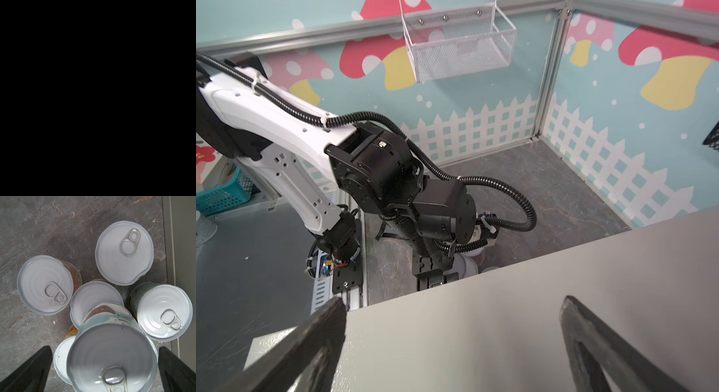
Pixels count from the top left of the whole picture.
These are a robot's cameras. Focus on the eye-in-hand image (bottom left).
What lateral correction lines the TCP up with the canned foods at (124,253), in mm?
Approximately 29 millimeters to the right.
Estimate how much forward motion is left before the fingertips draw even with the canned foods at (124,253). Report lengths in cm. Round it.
8 centimeters.
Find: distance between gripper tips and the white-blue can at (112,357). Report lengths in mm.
About 17 millimeters straight-line.
